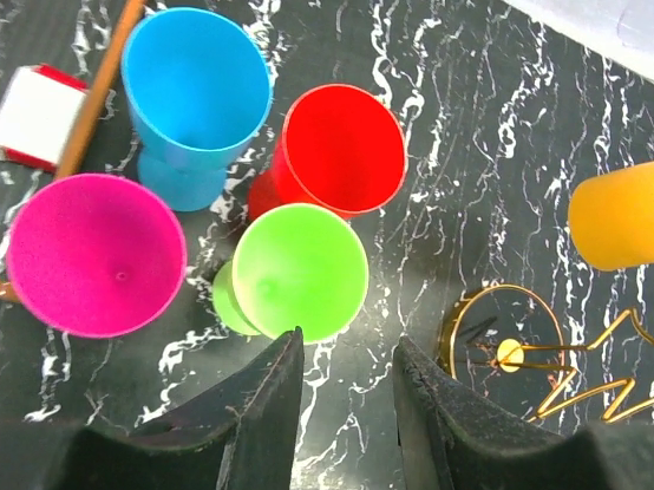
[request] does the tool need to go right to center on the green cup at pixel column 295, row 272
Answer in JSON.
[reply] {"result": false}
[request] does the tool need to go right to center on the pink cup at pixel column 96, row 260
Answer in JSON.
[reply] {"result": false}
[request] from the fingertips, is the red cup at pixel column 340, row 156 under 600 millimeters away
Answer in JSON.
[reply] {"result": true}
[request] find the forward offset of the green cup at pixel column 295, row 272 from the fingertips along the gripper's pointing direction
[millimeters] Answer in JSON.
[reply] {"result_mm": 151}
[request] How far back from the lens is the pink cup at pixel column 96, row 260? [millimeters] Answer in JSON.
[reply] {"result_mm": 317}
